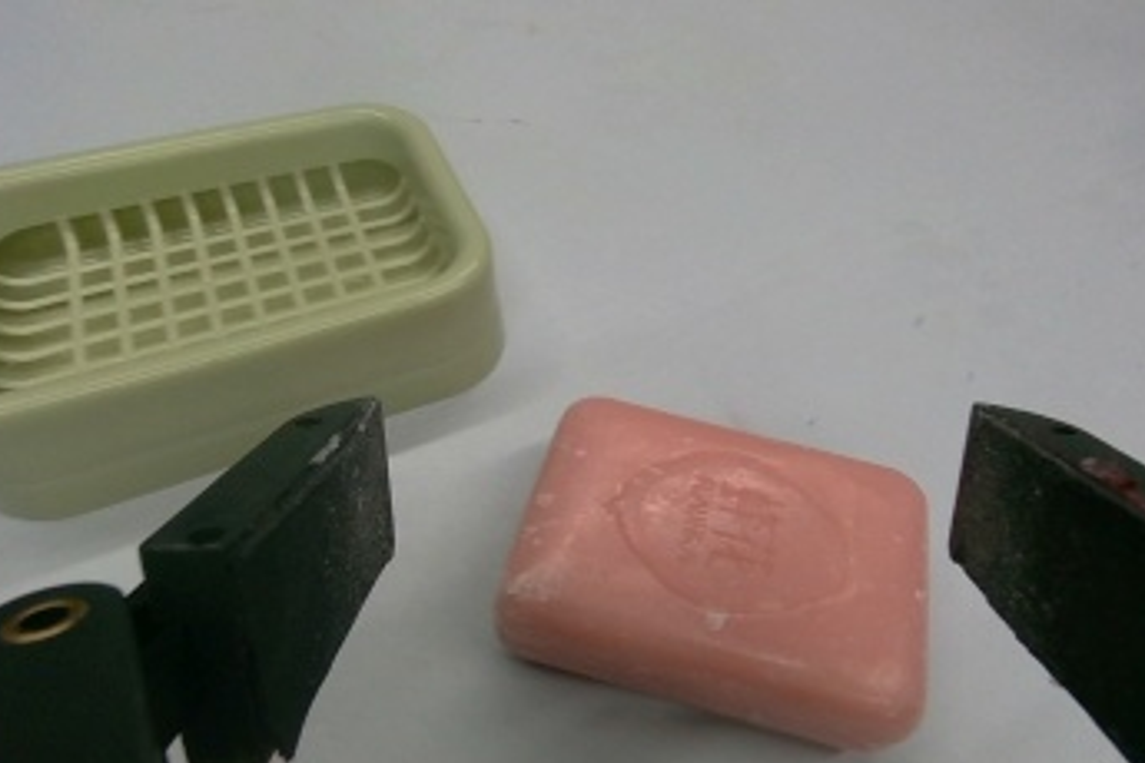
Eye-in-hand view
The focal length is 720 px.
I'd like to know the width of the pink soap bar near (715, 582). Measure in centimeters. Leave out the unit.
5.1

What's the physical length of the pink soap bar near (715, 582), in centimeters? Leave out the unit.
7.3

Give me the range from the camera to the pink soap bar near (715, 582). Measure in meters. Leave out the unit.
0.126

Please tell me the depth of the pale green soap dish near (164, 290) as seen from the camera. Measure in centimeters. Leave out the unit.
17.6

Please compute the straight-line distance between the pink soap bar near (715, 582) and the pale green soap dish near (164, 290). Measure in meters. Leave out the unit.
0.149

